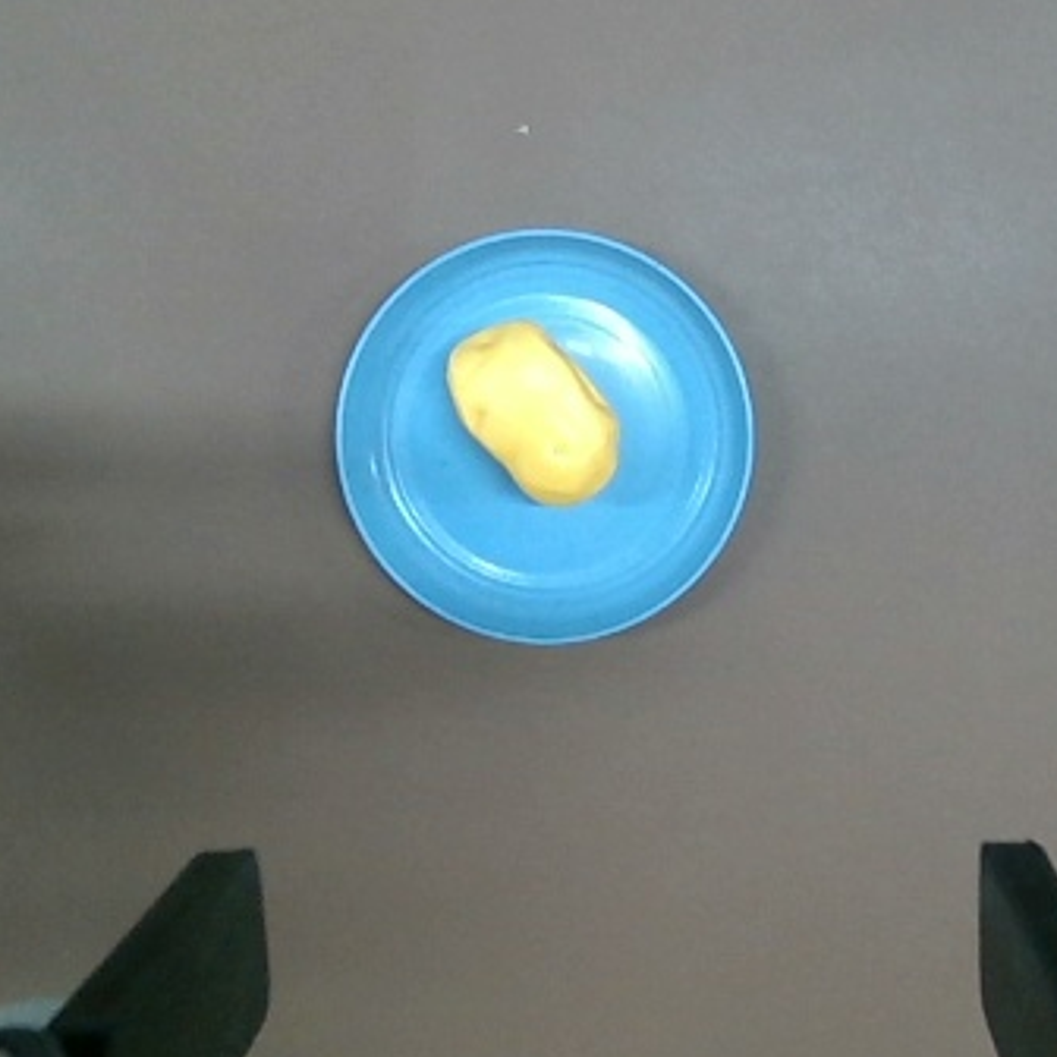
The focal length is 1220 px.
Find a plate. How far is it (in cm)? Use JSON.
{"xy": [495, 561], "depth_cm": 59.2}
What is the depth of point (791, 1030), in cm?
63.0
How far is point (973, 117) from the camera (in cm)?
59.3
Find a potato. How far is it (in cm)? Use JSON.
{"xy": [530, 404], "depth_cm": 54.3}
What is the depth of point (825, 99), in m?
0.59
